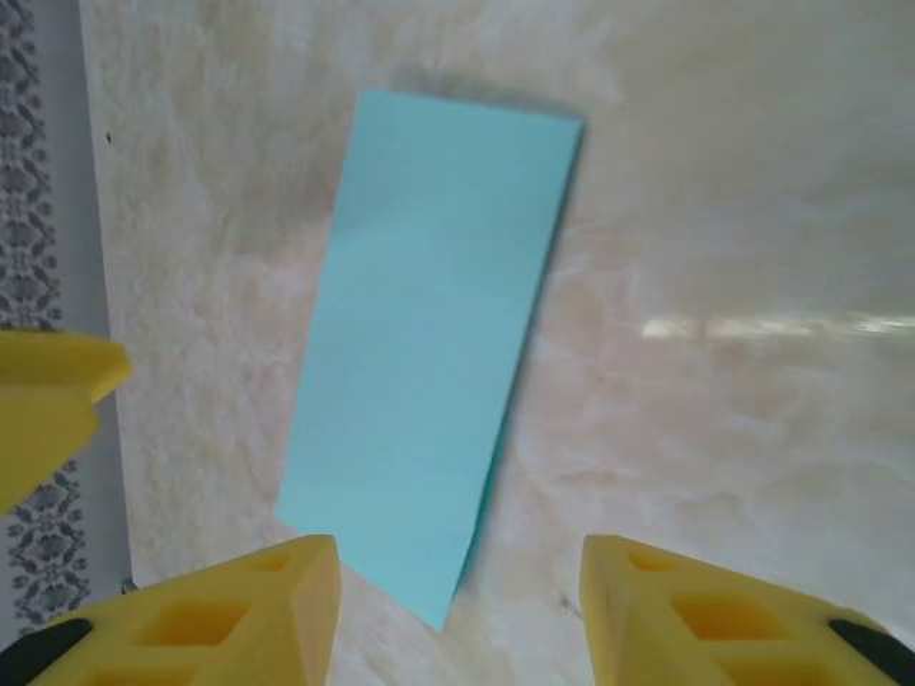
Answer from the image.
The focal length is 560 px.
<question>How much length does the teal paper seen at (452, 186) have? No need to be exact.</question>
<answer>8 inches</answer>
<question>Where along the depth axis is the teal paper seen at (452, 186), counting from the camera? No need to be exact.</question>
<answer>8 inches</answer>
